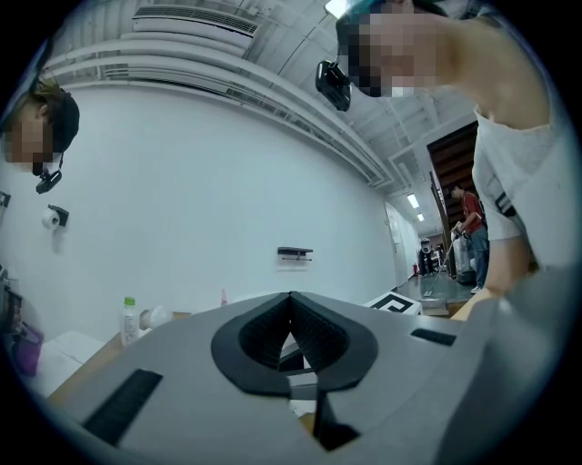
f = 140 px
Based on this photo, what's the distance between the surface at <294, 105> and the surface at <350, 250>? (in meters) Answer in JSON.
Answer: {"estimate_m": 1.66}
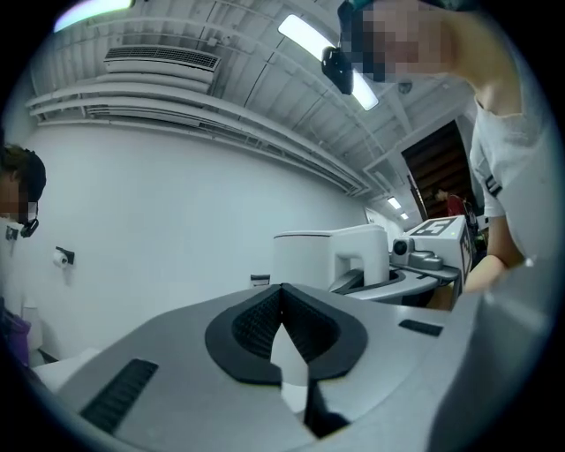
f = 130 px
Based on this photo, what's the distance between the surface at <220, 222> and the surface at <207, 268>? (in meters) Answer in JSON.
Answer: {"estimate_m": 0.39}
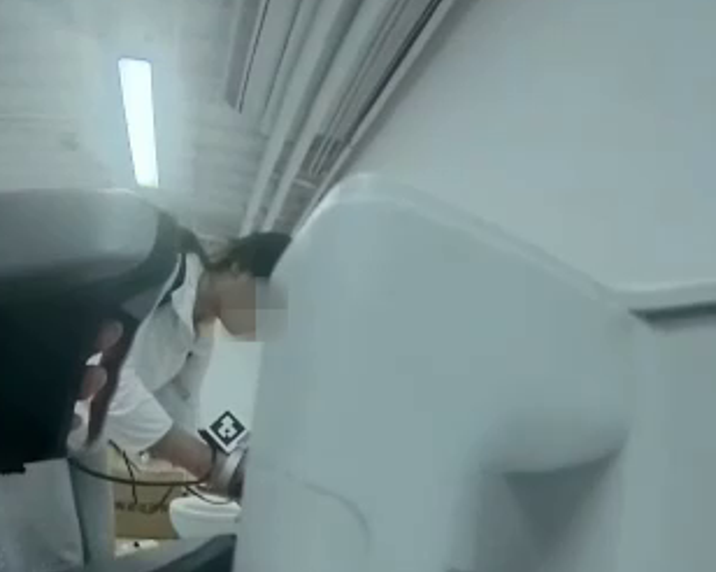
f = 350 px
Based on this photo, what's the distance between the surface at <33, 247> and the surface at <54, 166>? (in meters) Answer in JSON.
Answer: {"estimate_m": 3.37}
